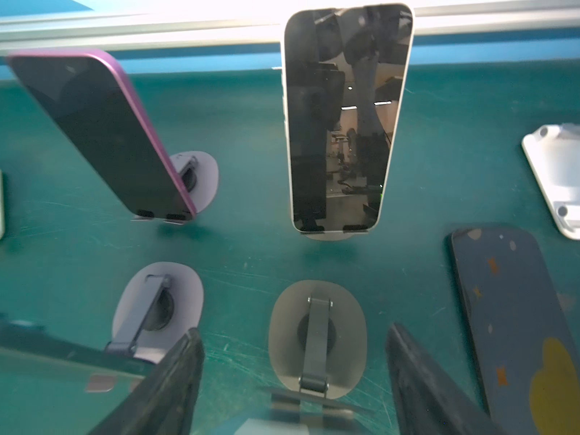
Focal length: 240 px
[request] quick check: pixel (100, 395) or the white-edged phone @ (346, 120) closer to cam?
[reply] I'd say the white-edged phone @ (346, 120).
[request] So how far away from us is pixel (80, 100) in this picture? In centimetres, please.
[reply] That's 14.9 centimetres.
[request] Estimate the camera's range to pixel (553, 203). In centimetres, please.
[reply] The camera is 23.0 centimetres from pixel (553, 203).
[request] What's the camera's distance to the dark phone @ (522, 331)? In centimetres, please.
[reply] Close to 19.9 centimetres.
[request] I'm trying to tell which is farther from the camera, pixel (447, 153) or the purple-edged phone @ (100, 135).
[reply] Pixel (447, 153) sits farther back.
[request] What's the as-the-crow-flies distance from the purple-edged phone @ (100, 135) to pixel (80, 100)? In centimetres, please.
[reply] Best guess: 2.5 centimetres.
